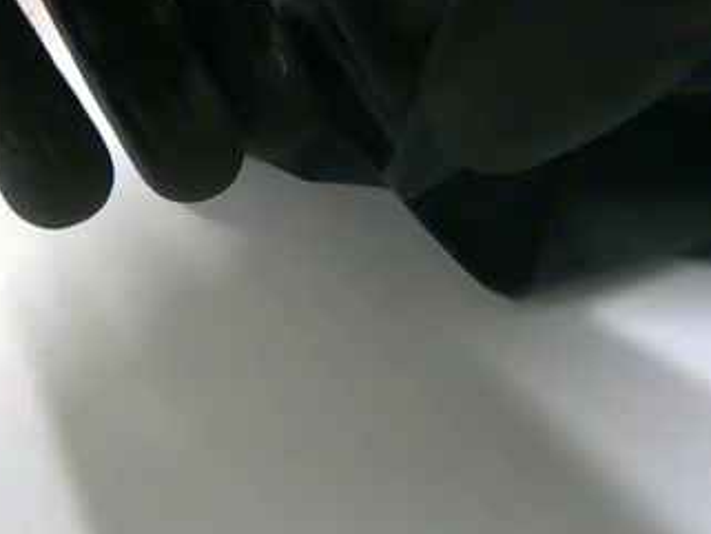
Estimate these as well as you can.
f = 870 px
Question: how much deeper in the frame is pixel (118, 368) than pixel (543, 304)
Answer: 1.0 inches

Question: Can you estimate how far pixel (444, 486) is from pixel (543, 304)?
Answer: 1.6 inches

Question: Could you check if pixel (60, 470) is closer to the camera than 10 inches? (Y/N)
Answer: Y

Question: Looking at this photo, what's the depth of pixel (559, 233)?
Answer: 6.6 inches

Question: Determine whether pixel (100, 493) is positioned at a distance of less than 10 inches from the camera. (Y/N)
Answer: Y

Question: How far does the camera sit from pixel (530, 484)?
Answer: 5.5 inches

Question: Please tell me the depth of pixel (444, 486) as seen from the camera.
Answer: 5.7 inches

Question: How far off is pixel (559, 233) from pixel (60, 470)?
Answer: 4.3 inches

